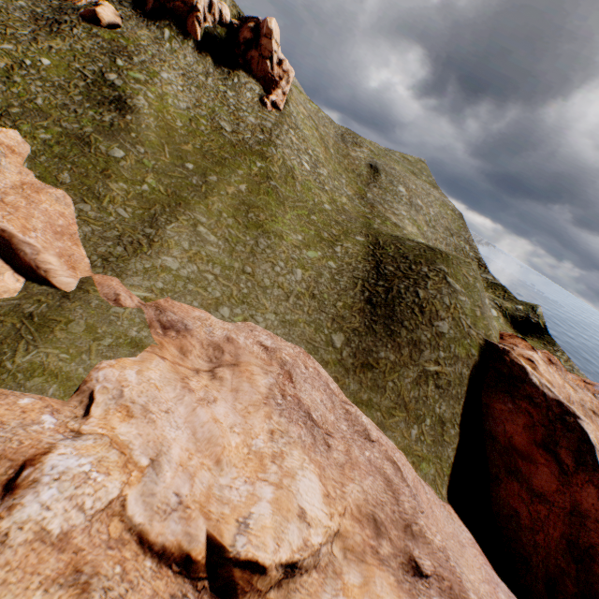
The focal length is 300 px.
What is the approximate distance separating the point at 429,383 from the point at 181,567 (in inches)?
881

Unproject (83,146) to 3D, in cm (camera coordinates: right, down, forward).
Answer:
(-1966, -1395, 2730)

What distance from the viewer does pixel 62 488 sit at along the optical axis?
11.5 metres

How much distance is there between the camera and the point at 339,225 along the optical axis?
38.6 meters

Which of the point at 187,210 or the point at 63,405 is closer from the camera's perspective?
the point at 63,405

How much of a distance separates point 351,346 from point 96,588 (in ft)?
68.8

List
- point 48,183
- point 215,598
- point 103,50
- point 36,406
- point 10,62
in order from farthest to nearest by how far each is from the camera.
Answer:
point 103,50, point 10,62, point 48,183, point 36,406, point 215,598

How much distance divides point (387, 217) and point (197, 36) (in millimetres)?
37086

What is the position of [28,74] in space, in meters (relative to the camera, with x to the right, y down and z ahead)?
(-26.70, -22.18, 29.52)

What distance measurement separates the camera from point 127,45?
120ft

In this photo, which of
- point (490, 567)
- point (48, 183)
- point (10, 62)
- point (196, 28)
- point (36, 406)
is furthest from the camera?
point (196, 28)

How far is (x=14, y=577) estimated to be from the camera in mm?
9539

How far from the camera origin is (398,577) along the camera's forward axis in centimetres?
1576

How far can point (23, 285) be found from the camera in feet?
60.6

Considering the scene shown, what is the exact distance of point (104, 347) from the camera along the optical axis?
17.8 meters

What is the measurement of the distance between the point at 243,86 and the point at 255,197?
23.2 meters

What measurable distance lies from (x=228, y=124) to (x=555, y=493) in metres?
50.0

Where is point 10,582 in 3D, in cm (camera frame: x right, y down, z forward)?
(-907, 889, 941)

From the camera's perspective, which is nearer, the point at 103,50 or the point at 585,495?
the point at 585,495

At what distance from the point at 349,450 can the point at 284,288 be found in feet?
47.3

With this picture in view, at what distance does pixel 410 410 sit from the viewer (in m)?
25.3

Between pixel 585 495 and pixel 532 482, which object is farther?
pixel 532 482

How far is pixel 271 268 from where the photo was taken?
93.3ft
